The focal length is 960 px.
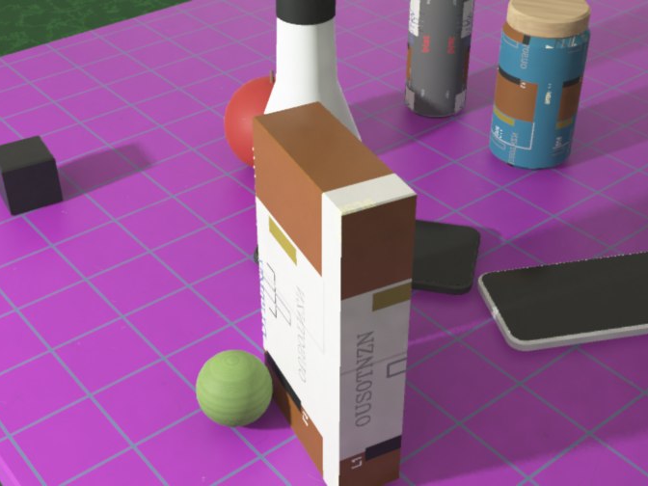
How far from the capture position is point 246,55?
94.3cm

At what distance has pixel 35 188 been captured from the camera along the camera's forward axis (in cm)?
71.3

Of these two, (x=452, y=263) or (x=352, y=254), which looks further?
(x=452, y=263)

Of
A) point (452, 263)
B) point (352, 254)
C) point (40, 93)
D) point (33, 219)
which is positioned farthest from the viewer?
point (40, 93)

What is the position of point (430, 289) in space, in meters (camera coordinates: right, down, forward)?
(0.071, 0.031, 0.639)

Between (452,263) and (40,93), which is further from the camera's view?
(40,93)

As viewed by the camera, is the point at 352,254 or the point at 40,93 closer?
the point at 352,254

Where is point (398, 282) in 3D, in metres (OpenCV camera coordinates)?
(0.033, 0.017, 0.430)

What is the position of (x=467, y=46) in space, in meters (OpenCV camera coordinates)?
(0.120, -0.164, 0.804)

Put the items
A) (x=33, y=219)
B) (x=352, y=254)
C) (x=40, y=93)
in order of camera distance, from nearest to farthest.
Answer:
(x=352, y=254), (x=33, y=219), (x=40, y=93)

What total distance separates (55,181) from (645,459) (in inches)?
17.89

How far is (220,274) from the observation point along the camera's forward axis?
0.658 metres

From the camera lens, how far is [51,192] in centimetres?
72.2

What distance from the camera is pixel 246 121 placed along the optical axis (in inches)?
28.42

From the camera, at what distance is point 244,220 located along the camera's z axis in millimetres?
711

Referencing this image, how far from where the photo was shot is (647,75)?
90.1cm

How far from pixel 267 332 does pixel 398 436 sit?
95 mm

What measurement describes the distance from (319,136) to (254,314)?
20.7 cm

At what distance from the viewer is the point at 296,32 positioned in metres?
0.473

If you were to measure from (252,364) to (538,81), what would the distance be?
331 mm

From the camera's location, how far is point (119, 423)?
545mm

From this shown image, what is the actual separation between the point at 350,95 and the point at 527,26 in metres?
0.214

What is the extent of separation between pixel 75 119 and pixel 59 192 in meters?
0.135
